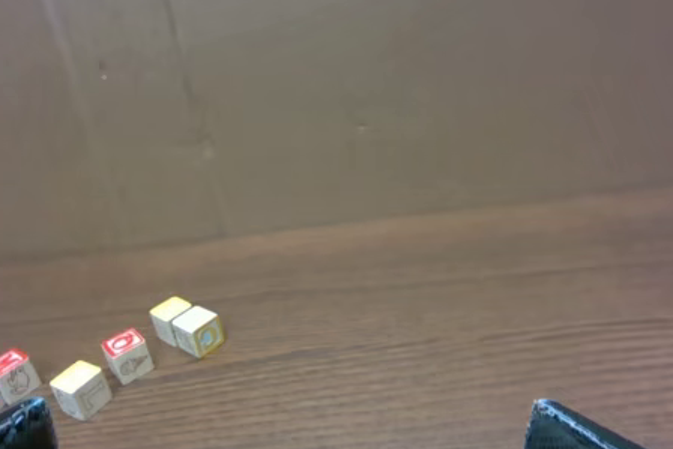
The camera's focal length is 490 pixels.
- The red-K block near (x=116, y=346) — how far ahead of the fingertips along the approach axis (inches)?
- 10.4 in
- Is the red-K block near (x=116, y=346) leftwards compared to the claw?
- yes
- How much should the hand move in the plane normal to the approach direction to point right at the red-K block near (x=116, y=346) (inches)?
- 5.7 in left and 6.8 in down
